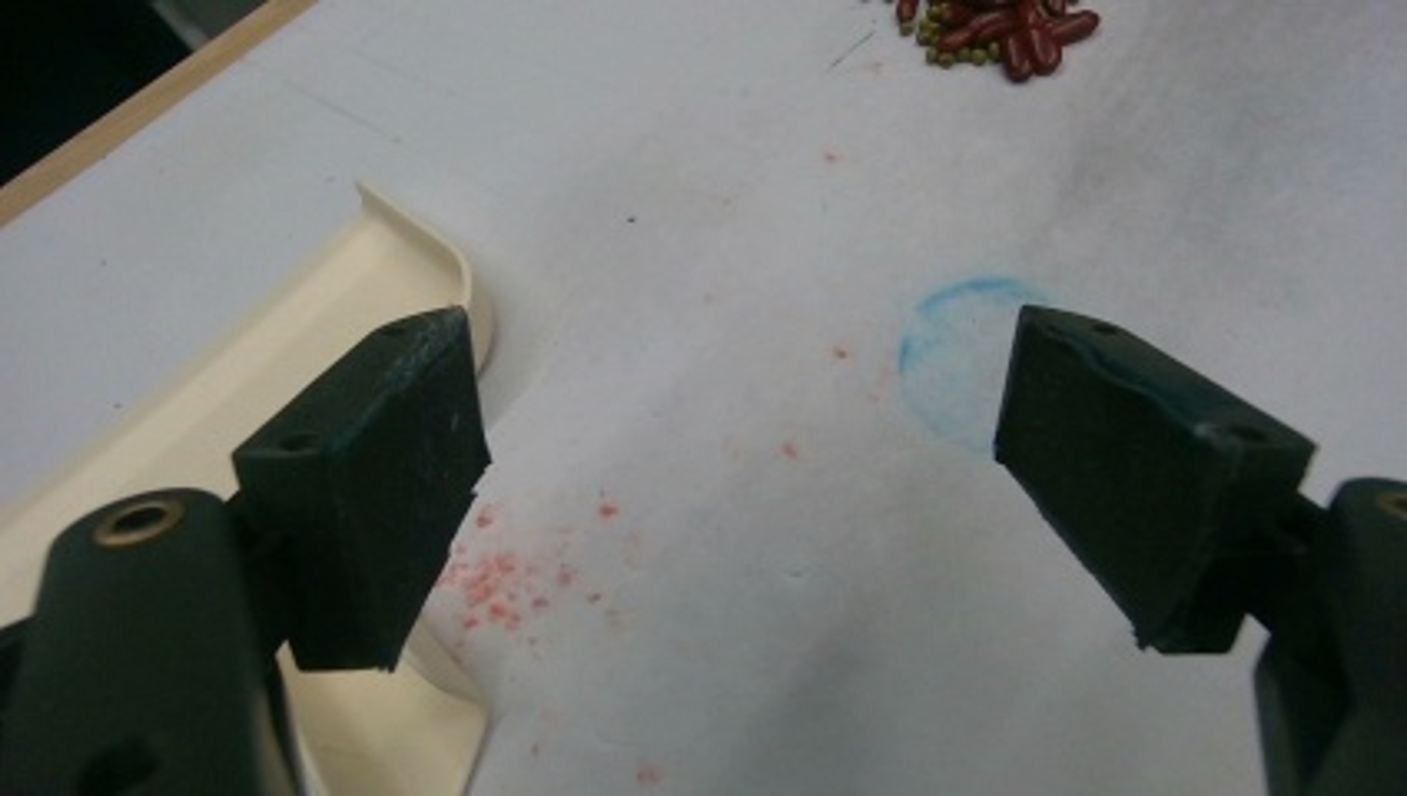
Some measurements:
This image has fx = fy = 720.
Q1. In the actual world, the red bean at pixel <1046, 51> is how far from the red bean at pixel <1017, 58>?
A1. 8mm

